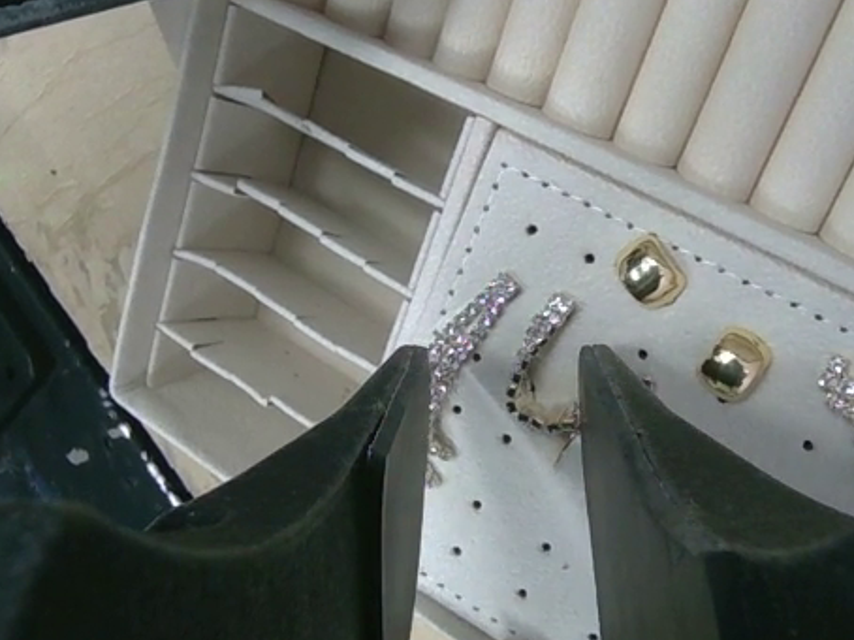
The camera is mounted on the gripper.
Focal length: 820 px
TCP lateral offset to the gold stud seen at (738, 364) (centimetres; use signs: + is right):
+4
